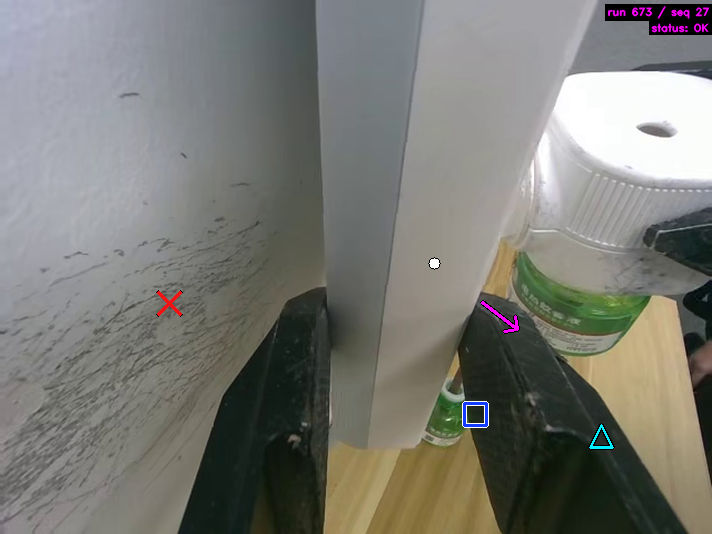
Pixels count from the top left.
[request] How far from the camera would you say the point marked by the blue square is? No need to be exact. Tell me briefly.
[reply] 78 millimetres.
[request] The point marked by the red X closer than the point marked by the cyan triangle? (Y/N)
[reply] N
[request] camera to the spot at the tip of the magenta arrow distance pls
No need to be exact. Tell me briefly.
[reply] Maybe 73 millimetres.
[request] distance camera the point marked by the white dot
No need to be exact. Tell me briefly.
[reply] About 71 millimetres.
